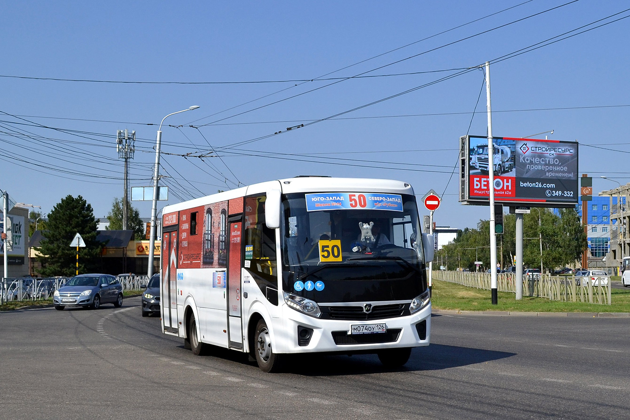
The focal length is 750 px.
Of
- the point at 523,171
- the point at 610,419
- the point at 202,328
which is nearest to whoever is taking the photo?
the point at 610,419

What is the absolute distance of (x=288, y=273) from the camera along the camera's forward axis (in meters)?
9.93

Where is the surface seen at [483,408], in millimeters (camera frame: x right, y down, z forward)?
(1673, 1976, 7500)

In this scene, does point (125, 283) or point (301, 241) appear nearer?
point (301, 241)

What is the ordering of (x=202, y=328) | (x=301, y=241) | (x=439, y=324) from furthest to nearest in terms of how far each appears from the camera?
1. (x=439, y=324)
2. (x=202, y=328)
3. (x=301, y=241)

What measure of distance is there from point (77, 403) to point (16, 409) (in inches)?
25.0

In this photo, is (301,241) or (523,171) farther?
(523,171)

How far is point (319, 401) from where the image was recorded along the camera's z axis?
8109 mm

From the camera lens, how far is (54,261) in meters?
71.4

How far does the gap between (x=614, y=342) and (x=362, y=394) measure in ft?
28.3

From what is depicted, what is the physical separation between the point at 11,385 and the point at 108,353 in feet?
13.8

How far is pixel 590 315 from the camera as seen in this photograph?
991 inches

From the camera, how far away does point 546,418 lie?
22.8 ft

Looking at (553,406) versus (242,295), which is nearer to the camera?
(553,406)

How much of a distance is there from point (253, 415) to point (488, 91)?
24.8 metres

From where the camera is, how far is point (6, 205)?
38.1 m

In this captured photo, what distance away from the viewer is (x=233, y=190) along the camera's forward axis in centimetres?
1194

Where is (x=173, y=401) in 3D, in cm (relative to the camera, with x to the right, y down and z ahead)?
(-154, 209, 823)

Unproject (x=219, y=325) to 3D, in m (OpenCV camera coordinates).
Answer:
(-1.53, 1.86, 12.10)

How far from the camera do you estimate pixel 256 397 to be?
8383 mm

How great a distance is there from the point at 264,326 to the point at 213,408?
8.93 feet

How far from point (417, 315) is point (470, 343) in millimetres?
4961

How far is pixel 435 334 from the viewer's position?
17.3 meters
